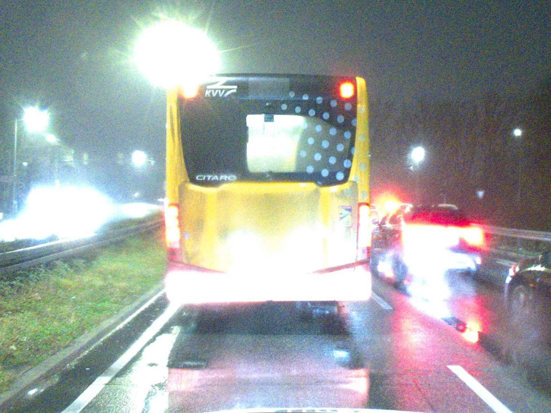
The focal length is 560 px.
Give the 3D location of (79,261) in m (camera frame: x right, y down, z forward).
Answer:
(-3.80, 1.02, 10.91)

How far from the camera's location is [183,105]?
657 centimetres

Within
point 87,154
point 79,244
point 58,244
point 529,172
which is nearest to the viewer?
point 58,244

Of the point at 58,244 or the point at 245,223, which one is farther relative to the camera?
the point at 58,244

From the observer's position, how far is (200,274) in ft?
21.4

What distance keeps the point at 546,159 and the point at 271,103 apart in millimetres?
34924

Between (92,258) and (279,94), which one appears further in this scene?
(92,258)

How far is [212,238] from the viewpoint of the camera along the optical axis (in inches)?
256

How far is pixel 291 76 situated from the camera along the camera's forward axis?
21.5 feet

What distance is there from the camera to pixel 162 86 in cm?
641

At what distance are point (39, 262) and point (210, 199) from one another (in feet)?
12.9

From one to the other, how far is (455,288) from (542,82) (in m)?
32.3

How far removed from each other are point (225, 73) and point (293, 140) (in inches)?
43.7

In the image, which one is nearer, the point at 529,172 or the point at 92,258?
the point at 92,258

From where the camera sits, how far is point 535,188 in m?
42.4

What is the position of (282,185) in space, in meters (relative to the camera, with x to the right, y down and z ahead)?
(0.08, -0.24, 6.53)

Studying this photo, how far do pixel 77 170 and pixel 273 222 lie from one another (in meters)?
66.8

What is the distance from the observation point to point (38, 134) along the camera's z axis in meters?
62.5

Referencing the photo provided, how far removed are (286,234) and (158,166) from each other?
1.64 m

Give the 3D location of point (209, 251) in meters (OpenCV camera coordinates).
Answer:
(-0.77, 0.49, 6.50)

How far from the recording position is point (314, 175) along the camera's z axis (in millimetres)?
6579

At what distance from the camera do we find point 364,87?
6.55 meters

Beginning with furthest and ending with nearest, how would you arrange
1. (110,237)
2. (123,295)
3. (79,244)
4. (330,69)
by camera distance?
(110,237) > (79,244) > (123,295) > (330,69)
